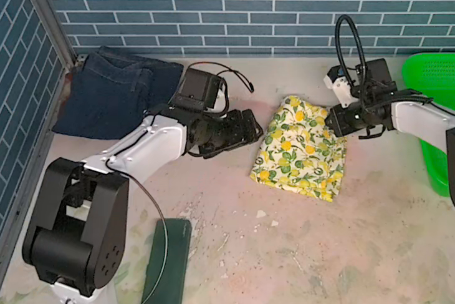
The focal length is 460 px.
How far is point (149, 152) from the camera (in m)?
0.600
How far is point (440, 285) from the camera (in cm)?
86.0
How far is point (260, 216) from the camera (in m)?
0.951
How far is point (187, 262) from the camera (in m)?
0.885
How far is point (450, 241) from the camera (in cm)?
91.4
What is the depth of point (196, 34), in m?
1.231
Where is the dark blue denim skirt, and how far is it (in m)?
(108, 90), 1.087 m
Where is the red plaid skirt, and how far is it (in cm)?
(70, 77), 112.3 cm
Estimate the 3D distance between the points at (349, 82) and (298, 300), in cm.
44.4
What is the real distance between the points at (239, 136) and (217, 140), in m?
0.043
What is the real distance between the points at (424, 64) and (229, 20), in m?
0.501
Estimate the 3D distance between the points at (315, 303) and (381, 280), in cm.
13.5
